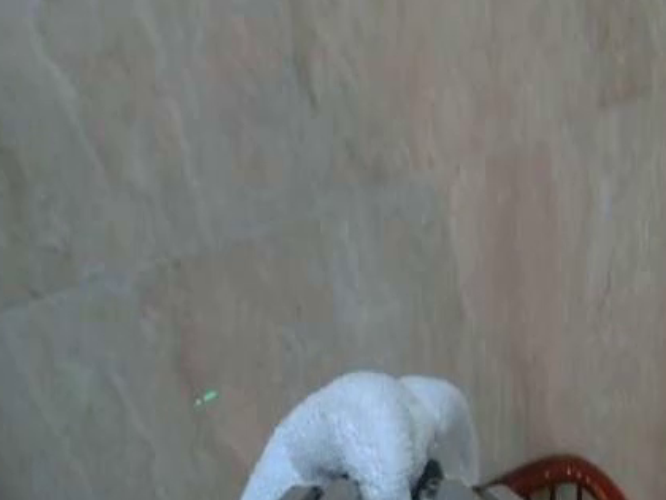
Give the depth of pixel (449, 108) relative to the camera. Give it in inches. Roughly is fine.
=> 13in
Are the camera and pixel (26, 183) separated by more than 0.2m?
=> yep
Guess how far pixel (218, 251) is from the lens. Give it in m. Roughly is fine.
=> 0.33m
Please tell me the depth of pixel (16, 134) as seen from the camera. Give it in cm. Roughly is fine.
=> 29cm
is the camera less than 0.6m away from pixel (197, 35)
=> yep
